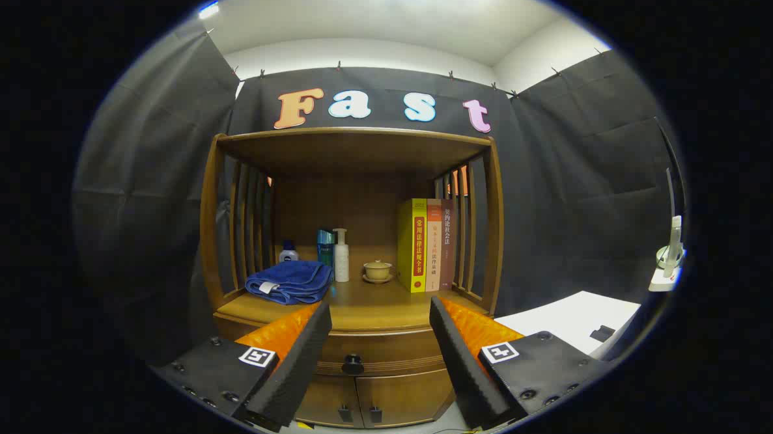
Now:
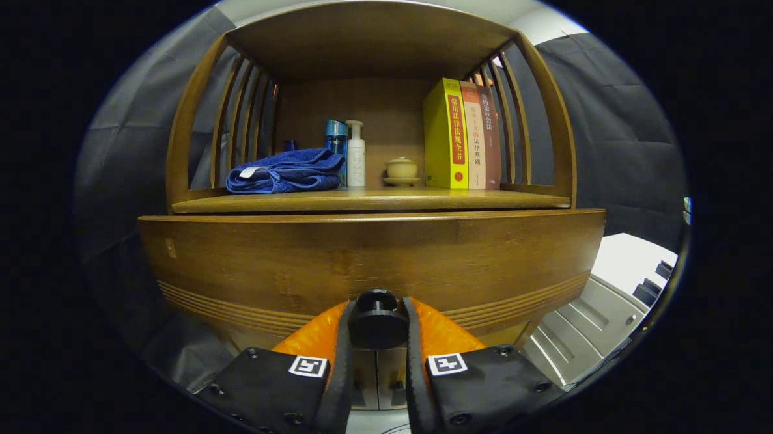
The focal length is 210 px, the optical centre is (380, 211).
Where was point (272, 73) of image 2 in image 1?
[266, 170]
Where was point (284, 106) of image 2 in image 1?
[279, 202]
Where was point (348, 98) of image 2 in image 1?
[334, 202]
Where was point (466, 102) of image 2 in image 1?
[430, 222]
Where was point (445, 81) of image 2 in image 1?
[414, 201]
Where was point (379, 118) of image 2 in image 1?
[361, 220]
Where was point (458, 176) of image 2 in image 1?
[417, 284]
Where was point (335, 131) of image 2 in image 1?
[324, 240]
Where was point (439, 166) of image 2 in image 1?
[405, 269]
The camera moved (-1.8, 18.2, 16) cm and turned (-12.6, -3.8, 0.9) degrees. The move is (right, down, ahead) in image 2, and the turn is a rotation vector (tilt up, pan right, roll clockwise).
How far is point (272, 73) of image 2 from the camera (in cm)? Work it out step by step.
Match in image 1: (266, 170)
Lens distortion: too large to triangulate
Estimated depth ≈ 39.8 cm
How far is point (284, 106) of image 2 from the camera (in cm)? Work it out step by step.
Match in image 1: (279, 202)
Lens distortion: too large to triangulate
Estimated depth ≈ 50.0 cm
